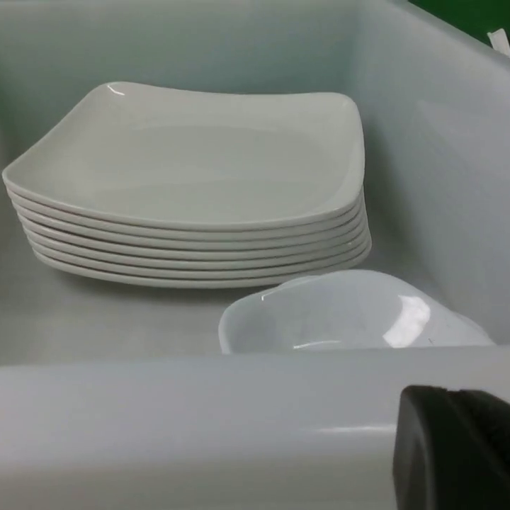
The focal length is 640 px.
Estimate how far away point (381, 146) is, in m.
0.536
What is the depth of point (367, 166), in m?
0.569
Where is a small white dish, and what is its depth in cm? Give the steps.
Location: (166, 158)
Opposite edges: (29, 149), (363, 166)
Size in pixels = √((363 − 29)² + (166 − 149)²) = 334 px
Actual size ≈ 24.0 cm
Distance from the camera = focal length × actual size ÷ size in pixels = 640 × 24.0 ÷ 334 = 46.0 cm
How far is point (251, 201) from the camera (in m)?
0.428
